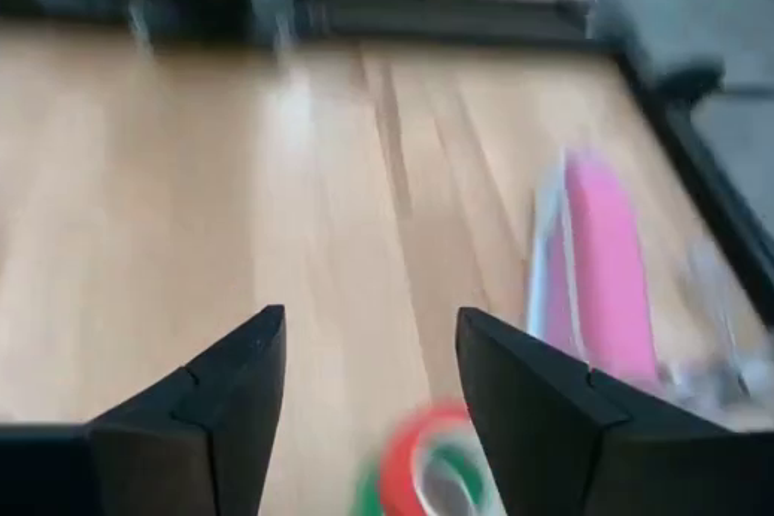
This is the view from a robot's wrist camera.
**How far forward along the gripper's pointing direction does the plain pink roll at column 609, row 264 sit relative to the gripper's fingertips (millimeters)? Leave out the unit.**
127

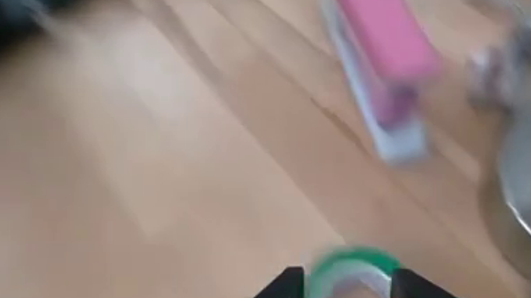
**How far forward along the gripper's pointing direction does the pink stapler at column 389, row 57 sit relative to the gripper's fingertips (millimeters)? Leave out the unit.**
141

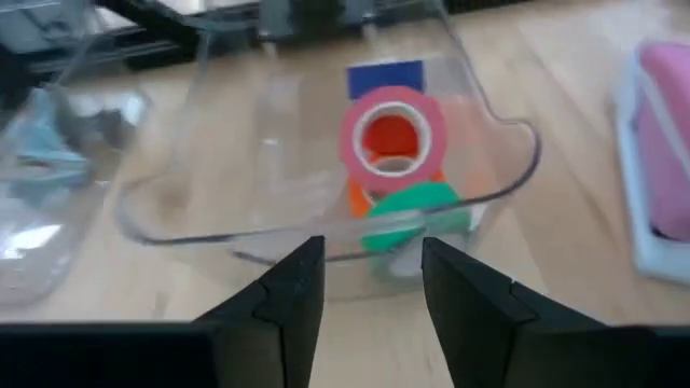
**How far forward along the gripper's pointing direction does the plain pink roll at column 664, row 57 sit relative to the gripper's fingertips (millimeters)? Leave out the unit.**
136

